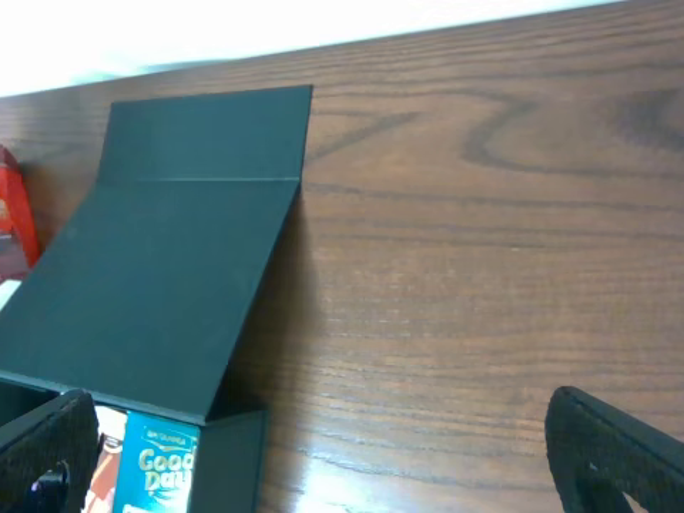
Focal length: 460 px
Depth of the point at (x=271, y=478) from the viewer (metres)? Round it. 0.31m.
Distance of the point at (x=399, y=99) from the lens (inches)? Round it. 13in.
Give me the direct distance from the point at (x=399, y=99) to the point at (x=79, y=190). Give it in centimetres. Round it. 30cm.
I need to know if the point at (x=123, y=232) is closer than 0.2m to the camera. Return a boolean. False
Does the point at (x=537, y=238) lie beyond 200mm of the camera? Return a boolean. True
